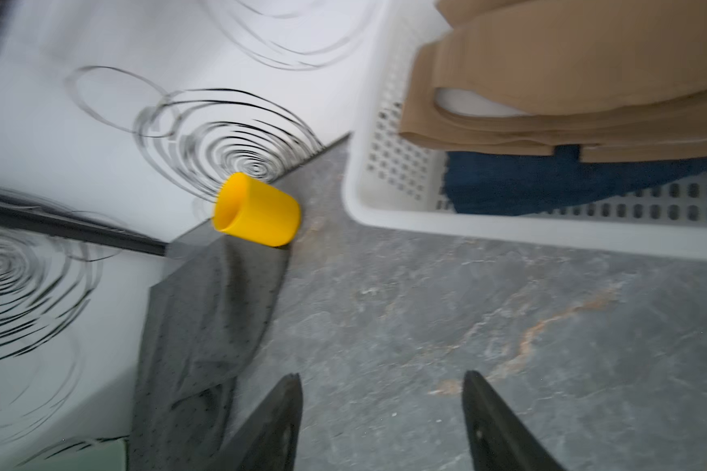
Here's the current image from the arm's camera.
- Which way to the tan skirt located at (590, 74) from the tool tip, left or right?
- right
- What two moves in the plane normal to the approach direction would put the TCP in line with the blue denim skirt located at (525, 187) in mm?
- right 106 mm, up 25 mm
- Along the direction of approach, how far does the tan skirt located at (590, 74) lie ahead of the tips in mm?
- 124 mm
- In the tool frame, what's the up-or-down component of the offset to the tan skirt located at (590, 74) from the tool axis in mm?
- up 95 mm
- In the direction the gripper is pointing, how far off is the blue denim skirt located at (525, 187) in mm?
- 135 mm
